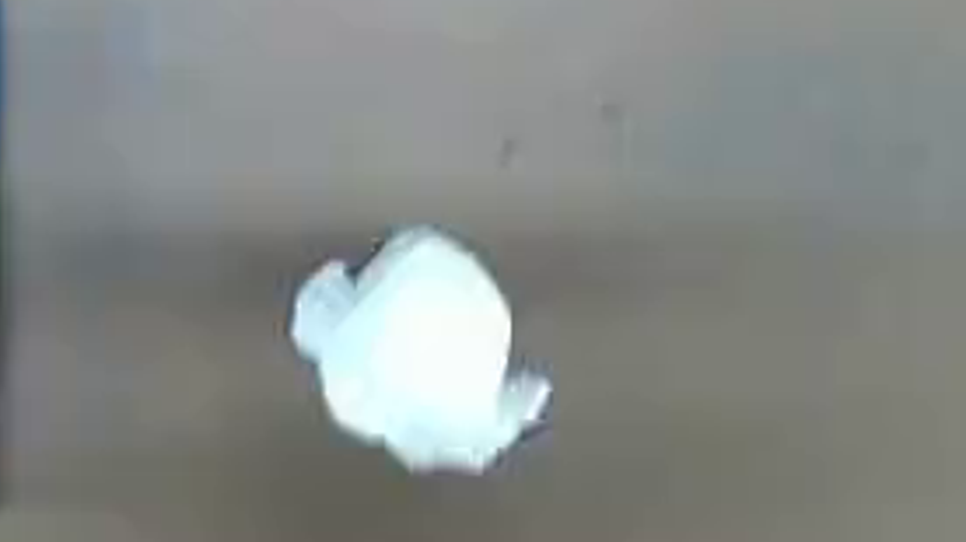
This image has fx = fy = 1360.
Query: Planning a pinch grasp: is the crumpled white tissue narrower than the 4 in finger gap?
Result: Yep
